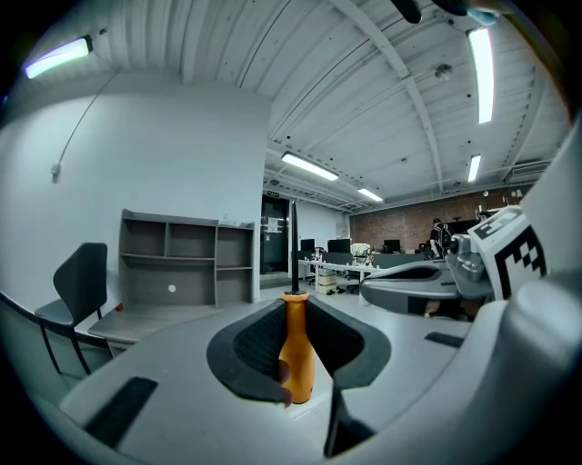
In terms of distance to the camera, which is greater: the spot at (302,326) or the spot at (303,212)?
The spot at (303,212).
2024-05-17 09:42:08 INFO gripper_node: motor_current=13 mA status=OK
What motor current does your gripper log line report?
The log line reports a motor current of 13 mA.
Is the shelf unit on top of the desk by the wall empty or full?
Mostly empty
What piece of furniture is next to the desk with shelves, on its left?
A dark chair
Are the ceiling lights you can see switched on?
Yes, the ceiling lights are on.
